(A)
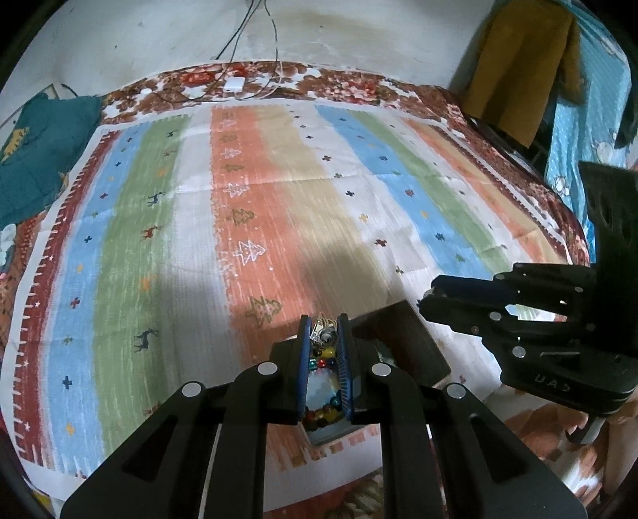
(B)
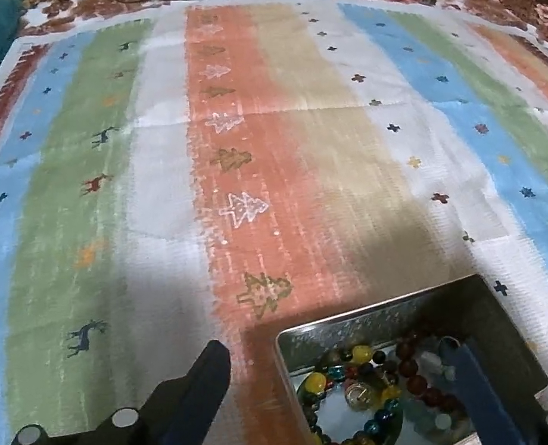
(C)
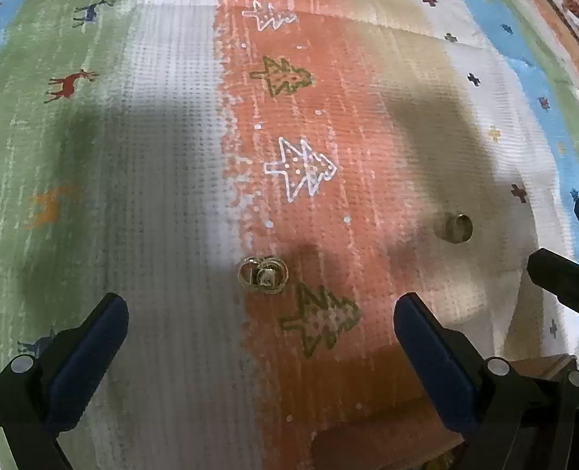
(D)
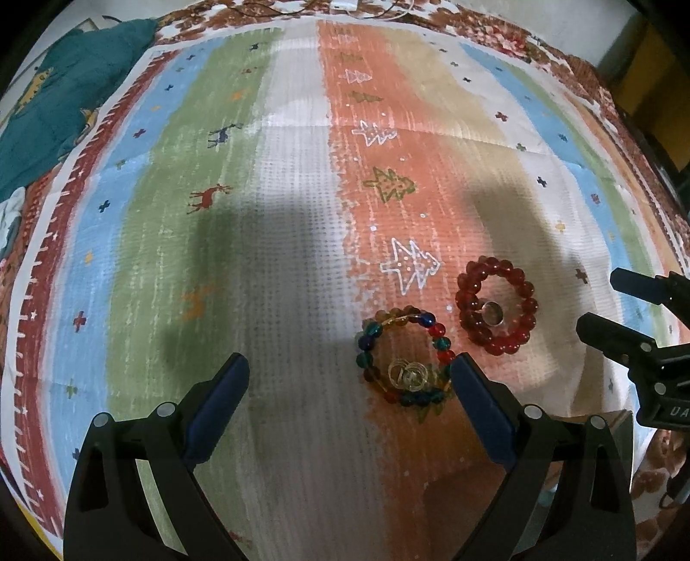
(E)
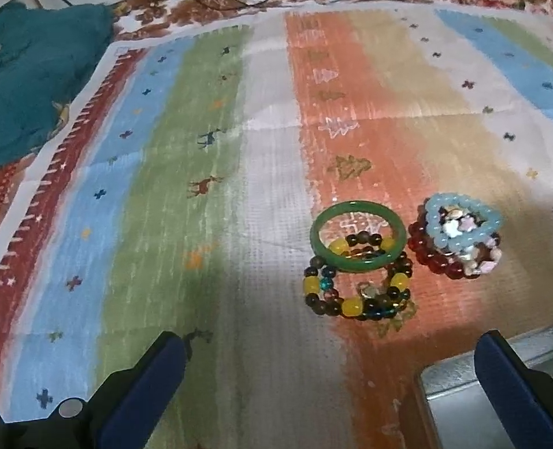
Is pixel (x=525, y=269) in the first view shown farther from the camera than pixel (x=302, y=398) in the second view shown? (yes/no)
no
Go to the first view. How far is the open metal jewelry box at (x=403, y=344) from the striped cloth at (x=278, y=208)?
26.0 cm
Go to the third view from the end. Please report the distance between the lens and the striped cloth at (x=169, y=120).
17.2 cm
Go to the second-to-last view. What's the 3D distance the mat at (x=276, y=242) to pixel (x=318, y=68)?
26.9 cm
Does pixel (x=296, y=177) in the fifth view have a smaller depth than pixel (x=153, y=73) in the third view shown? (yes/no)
no
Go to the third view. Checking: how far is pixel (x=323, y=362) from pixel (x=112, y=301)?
10.7 cm
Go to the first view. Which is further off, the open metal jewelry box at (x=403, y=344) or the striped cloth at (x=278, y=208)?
the striped cloth
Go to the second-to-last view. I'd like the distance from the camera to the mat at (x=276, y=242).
16.8 cm
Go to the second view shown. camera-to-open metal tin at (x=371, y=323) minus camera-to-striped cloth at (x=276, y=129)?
-19.0 cm
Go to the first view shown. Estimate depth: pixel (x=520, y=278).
13.0 cm
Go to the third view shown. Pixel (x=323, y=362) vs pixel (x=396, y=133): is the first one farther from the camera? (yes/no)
no
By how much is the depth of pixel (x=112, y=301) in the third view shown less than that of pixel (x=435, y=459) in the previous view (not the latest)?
3.3 cm
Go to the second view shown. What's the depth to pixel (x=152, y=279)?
27.3 cm
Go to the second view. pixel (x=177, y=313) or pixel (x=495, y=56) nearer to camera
pixel (x=177, y=313)
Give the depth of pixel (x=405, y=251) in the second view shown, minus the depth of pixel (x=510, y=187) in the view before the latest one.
8.2 cm
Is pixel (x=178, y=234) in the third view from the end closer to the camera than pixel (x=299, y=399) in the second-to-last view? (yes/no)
no
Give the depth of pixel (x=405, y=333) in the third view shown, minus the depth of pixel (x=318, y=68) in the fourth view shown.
-15.4 cm
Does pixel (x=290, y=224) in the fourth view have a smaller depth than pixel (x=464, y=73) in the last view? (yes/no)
yes
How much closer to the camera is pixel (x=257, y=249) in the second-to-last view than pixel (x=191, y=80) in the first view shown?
46.4 cm
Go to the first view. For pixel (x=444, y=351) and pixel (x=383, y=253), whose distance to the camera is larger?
pixel (x=383, y=253)
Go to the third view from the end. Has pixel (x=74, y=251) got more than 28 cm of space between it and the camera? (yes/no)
no
